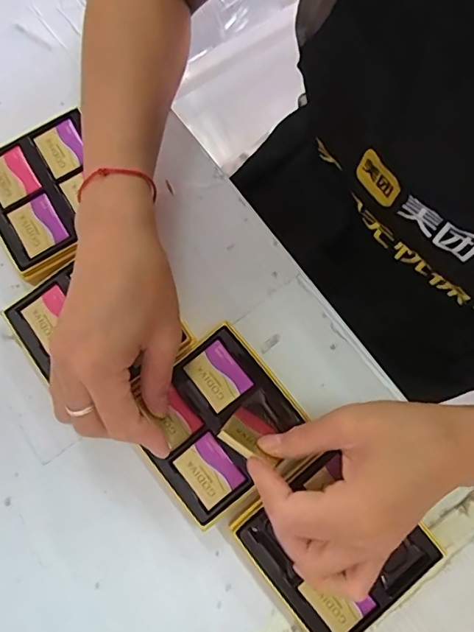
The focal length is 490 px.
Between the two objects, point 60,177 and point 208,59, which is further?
point 208,59

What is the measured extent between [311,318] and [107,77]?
20.8 cm

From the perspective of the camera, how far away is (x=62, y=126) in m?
0.358

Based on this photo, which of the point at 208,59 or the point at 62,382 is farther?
the point at 208,59

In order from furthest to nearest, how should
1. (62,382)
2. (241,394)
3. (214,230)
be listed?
(214,230), (241,394), (62,382)

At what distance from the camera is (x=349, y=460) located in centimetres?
26.5

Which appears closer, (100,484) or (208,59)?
(100,484)

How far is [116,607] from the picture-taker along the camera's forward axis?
1.068 ft

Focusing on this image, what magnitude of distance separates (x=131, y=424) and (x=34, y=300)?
12.9 cm

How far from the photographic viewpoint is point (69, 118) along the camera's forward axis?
358mm

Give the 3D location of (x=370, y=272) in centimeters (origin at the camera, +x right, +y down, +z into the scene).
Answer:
(12.0, -3.9, 43.5)

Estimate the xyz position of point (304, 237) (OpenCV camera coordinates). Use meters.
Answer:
(0.062, -0.073, 0.449)

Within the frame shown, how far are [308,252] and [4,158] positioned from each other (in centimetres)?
25.7

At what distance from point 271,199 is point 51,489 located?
0.321m

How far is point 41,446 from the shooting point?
343 mm

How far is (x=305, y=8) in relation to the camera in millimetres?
331

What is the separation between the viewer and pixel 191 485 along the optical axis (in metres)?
0.311

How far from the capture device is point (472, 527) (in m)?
0.326

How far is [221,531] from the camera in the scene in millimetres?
326

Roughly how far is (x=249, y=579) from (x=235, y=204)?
10.43 inches

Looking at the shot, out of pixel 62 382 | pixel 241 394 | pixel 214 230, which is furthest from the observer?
pixel 214 230

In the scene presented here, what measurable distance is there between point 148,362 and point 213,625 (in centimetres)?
18.4

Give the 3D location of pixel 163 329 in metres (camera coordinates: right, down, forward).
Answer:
(-0.041, 0.008, 0.272)
